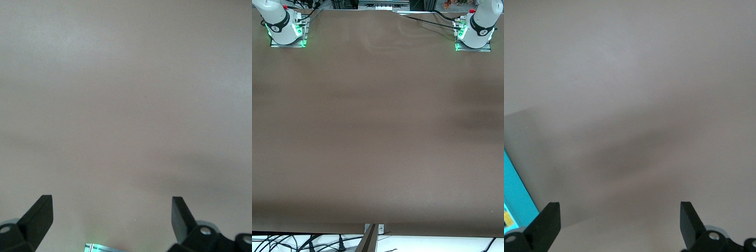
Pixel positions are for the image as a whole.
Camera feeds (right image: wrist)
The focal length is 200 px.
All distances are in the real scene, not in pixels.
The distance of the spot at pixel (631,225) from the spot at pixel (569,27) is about 539mm.
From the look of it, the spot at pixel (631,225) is 577mm from the camera.
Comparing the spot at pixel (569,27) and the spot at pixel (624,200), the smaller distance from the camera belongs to the spot at pixel (569,27).
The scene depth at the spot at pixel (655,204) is 567mm.
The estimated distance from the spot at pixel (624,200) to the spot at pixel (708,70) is 407mm.
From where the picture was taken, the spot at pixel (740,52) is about 491mm away.
